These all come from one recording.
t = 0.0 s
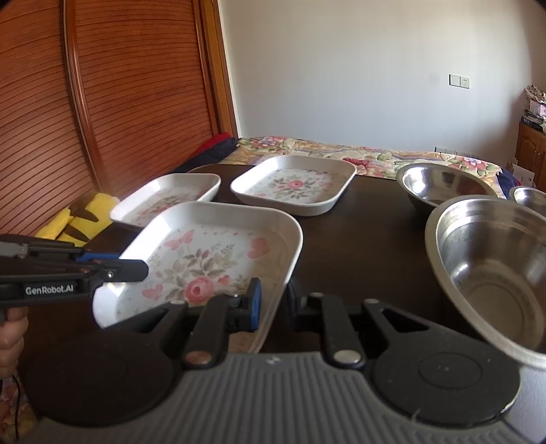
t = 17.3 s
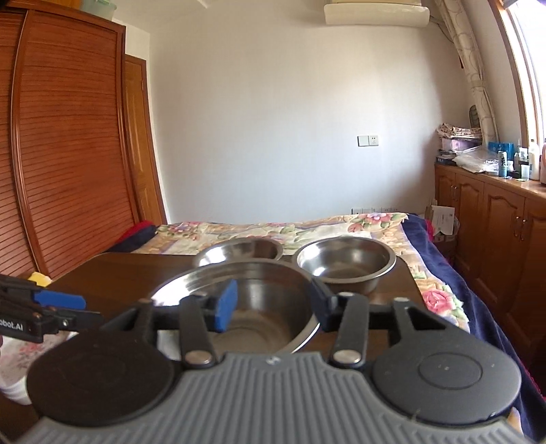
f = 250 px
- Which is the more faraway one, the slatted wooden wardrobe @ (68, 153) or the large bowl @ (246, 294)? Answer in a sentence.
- The slatted wooden wardrobe lies farther out.
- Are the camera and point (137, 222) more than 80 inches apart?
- nope
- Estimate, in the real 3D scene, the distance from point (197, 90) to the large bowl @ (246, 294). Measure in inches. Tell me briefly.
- roughly 89.6 inches
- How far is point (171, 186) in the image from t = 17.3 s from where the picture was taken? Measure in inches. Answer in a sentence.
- It's 92.2 inches away.
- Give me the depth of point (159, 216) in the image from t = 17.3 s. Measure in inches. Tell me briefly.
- Close to 90.8 inches.
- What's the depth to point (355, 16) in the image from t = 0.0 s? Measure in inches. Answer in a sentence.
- That's 52.8 inches.
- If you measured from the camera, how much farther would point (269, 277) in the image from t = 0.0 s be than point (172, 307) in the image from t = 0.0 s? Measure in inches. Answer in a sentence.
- The gap is 3.0 inches.
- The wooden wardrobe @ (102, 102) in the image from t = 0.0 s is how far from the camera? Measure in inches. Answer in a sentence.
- It's roughly 25.7 inches from the lens.
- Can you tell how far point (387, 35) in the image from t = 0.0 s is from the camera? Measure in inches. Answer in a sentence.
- I'd estimate 52.5 inches.
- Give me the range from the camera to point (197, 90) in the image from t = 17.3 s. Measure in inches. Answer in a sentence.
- The camera is 78.8 inches from point (197, 90) in the image from t = 17.3 s.
